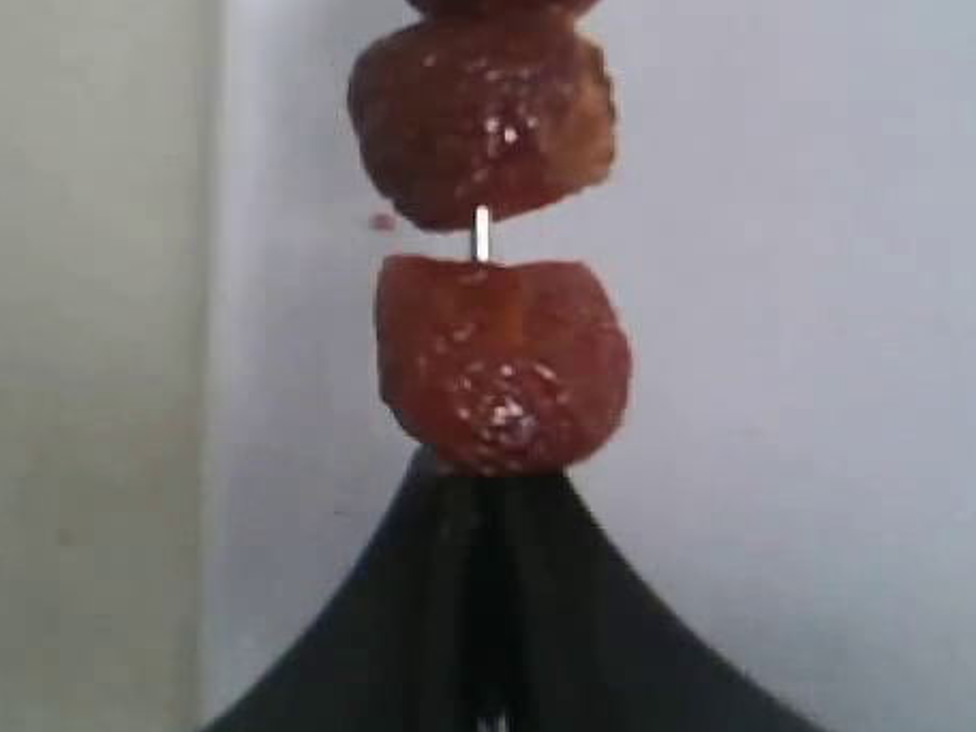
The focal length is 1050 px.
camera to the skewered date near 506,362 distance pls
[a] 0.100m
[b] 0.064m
a
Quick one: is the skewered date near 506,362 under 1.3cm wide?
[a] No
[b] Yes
a
